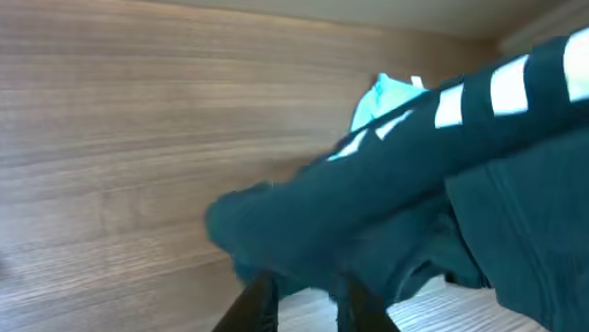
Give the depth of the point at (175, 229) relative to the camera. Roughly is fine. 455 mm
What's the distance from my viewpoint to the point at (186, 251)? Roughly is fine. 452 mm
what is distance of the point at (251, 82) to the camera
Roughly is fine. 575 mm
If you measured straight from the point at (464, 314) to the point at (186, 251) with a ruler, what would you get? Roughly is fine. 444 mm
